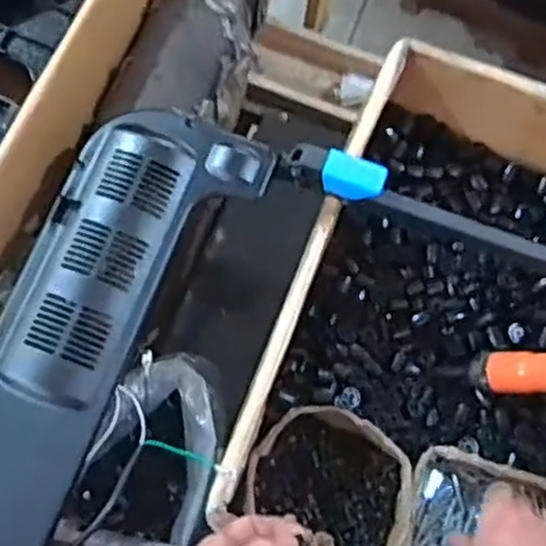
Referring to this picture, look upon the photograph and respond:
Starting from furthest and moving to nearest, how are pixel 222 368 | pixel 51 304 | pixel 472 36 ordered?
pixel 472 36 > pixel 222 368 > pixel 51 304

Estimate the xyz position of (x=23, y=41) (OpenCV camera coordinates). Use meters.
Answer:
(-0.281, -0.262, 0.871)

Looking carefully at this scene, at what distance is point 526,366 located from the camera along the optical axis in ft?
2.55

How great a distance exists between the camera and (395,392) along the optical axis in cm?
85.7

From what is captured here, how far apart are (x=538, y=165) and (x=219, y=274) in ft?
1.31

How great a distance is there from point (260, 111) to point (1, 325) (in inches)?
18.09

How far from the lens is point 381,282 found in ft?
2.90

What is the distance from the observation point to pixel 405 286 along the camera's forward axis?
2.893 feet

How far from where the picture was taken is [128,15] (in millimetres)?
759

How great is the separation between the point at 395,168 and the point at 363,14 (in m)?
1.02

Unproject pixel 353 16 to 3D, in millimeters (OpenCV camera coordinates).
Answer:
(187, -595, 1798)

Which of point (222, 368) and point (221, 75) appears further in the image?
point (222, 368)

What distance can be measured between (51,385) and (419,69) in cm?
48.9

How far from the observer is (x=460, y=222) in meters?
0.71

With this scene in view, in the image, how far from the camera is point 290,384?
83.1 cm

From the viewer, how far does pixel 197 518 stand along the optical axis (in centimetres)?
69.0

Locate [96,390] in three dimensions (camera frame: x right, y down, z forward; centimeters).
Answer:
(-14.6, 9.7, 64.8)

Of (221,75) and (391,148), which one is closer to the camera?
(221,75)

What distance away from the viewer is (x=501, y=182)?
901 millimetres

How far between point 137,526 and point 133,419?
0.12 meters

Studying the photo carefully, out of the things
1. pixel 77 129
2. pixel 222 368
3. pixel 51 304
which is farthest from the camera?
pixel 222 368

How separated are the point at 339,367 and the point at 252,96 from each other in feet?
1.18

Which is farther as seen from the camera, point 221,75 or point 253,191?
point 221,75
